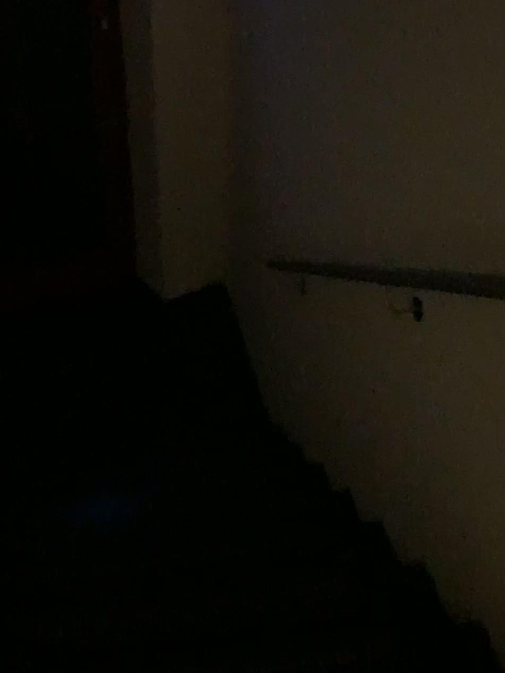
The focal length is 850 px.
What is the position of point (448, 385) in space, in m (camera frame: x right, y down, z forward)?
(0.44, 0.11, 1.91)

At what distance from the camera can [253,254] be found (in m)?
3.92

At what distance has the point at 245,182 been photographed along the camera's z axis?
3897mm

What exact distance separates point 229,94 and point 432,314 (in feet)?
7.38

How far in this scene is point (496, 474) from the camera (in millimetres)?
1721

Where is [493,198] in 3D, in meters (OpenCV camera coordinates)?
(0.45, -0.26, 1.58)

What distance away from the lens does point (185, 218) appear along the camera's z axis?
451 centimetres

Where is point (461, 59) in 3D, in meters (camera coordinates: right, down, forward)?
(0.40, -0.54, 1.62)

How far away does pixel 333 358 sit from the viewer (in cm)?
279

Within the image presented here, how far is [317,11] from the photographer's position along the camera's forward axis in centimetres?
247

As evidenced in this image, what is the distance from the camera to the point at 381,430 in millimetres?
2413

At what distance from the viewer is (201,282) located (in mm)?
4817

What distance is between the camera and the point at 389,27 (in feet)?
6.42

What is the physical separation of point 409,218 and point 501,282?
1.51 feet
